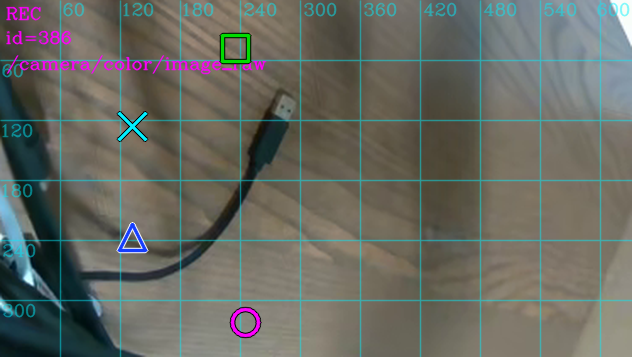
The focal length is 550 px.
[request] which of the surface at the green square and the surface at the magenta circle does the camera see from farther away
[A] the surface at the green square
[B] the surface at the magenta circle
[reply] [B]
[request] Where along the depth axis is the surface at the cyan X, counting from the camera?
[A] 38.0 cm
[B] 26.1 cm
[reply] [B]
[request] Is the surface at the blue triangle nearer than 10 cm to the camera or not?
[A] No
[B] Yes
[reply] [A]
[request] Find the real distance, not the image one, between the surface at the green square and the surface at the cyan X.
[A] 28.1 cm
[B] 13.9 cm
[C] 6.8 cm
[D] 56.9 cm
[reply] [C]
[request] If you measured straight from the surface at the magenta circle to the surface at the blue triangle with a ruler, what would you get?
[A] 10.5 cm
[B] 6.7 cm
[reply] [A]
